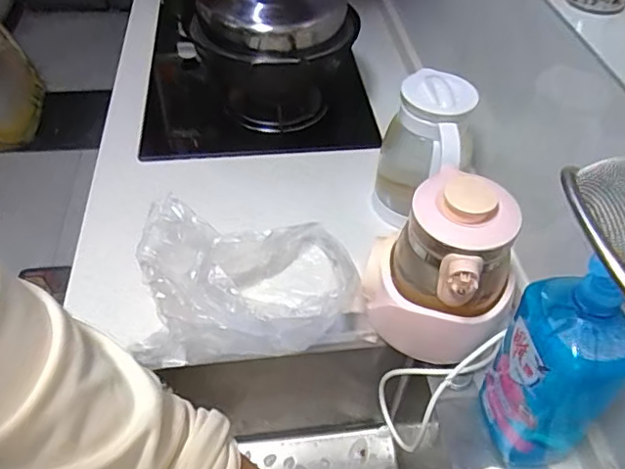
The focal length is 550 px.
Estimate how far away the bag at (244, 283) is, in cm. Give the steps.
Endpoints: (142, 280), (360, 280)
True span ~ 27.9 cm
Span in the image = 360 - 142 = 218 px
Distance = focal length * true span / span in the image = 550 * 27.9 / 218 = 70.4 cm
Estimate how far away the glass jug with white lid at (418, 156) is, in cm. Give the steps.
Endpoints: (438, 70), (399, 226)
True span ~ 22.9 cm
Span in the image = sqrt((438 - 399)**2 + (226 - 70)**2) = 161 px
Distance = focal length * true span / span in the image = 550 * 22.9 / 161 = 78.2 cm
